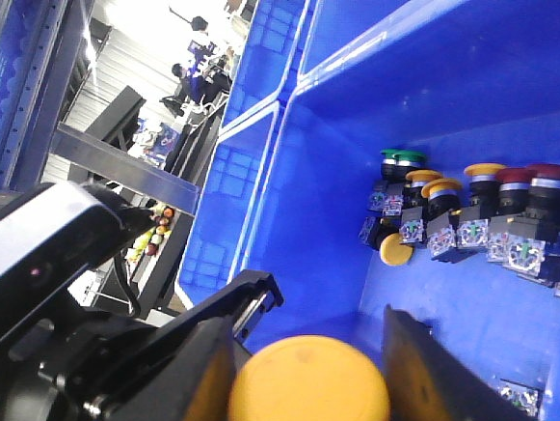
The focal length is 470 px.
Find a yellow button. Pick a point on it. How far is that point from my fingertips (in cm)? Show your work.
Where the fingertips would meet: pixel (311, 351), depth ≈ 11.7 cm
Yellow button: pixel (309, 398), depth ≈ 9.5 cm
Forward = object depth - fingertip depth = 9.5 - 11.7 = -2.2 cm
Right of the fingertips ≈ -0.1 cm
Down from the fingertips ≈ 0.3 cm
Total distance = √(forward² + right² + down²) = √((-2.2)² + (-0.1)² + 0.3²) = 2.2 cm
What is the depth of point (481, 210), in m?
0.398
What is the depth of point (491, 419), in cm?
7.0
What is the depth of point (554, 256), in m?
0.323
